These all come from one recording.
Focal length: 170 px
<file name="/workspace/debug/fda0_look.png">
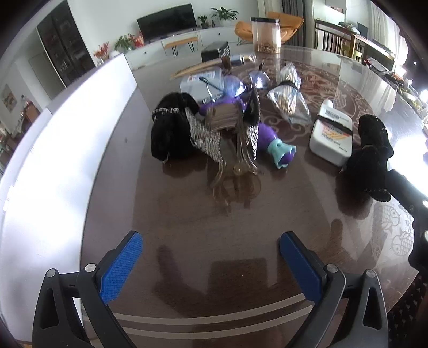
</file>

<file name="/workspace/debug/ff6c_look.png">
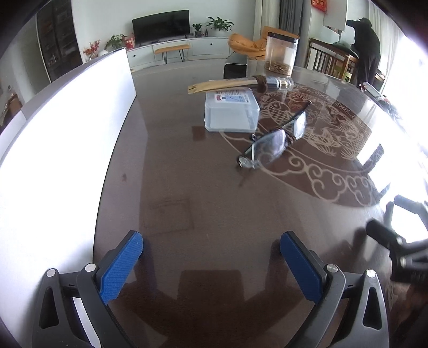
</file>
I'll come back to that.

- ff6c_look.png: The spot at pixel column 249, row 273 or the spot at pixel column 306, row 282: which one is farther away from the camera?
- The spot at pixel column 249, row 273
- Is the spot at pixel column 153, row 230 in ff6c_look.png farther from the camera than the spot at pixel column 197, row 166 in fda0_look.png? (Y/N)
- N
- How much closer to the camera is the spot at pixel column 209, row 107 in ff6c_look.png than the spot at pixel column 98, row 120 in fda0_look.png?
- 3.4 cm
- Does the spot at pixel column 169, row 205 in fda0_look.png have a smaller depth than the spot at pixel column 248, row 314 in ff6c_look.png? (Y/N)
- N
